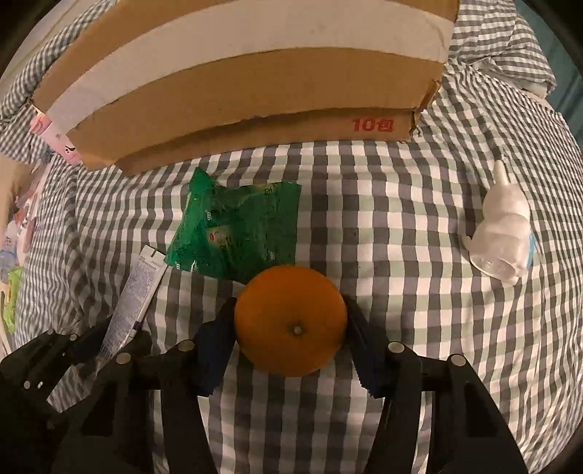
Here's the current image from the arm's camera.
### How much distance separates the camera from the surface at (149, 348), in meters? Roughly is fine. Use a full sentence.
The z-distance from the camera to the surface at (149, 348) is 0.12 meters.

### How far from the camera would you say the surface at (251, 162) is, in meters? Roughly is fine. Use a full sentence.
The camera is separated from the surface at (251, 162) by 0.15 meters.

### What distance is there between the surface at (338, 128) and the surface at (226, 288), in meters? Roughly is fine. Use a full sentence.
The vector from the surface at (338, 128) to the surface at (226, 288) has a length of 0.13 meters.

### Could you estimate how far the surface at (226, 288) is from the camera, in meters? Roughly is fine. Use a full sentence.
The range from the camera to the surface at (226, 288) is 0.13 meters.

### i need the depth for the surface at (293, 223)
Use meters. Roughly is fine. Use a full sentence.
Measured from the camera, the surface at (293, 223) is 0.13 meters away.

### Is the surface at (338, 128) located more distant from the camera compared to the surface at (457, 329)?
Yes

